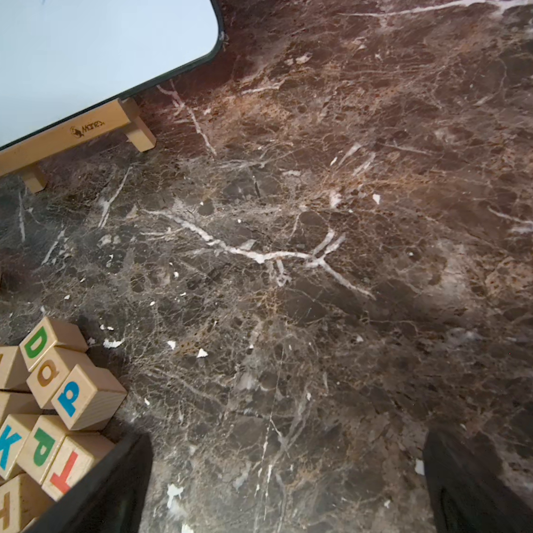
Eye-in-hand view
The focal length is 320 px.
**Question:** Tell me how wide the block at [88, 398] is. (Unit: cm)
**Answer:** 3.9 cm.

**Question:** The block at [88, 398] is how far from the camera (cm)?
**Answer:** 20.9 cm.

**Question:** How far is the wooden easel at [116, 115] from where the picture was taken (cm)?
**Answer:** 29.0 cm.

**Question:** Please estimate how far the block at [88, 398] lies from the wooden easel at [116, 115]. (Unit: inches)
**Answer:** 9.0 in.

